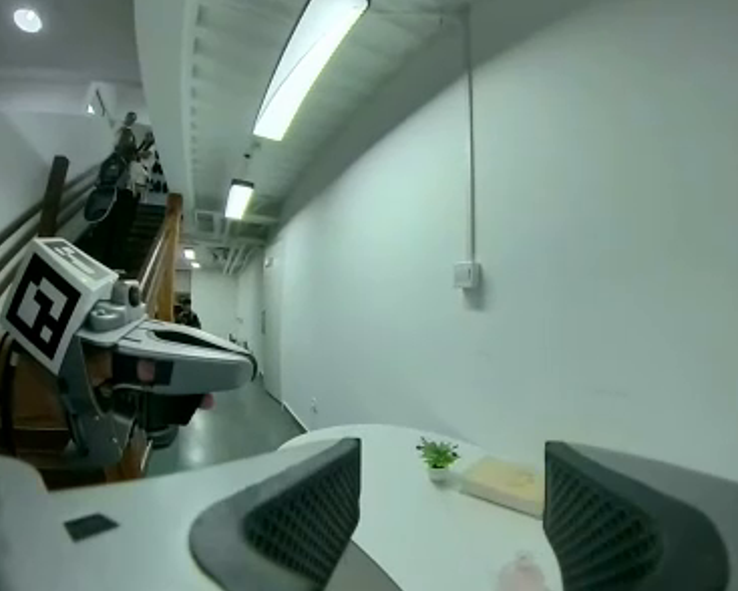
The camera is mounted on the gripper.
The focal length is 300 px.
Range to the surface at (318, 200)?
The camera sees the surface at (318, 200) at a depth of 104.8 in.
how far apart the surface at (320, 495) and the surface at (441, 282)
Between the surface at (320, 495) and the surface at (441, 282), the distance is 43.8 in.
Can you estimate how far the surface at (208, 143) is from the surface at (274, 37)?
Going straight from the surface at (274, 37) to the surface at (208, 143) covers 62.3 in.
